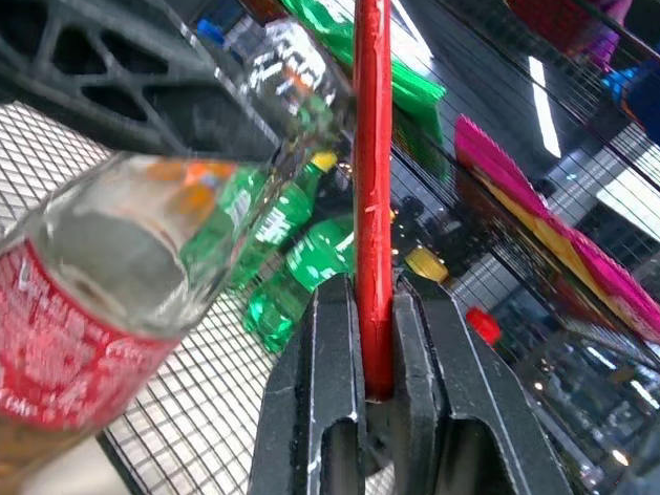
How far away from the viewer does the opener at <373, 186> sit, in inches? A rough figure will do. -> 3
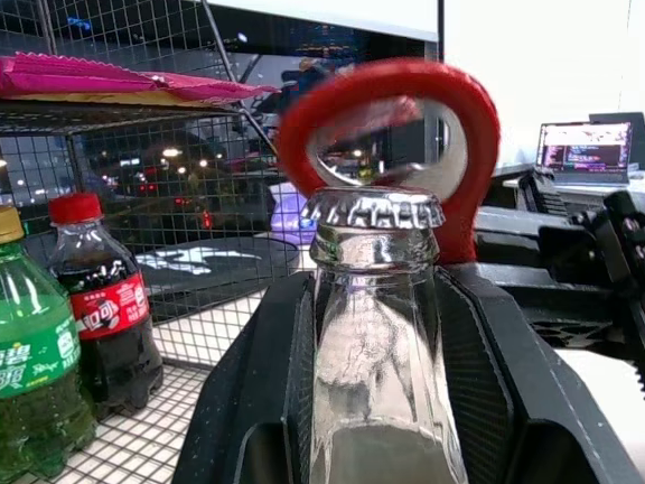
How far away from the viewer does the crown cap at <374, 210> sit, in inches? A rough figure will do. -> 3
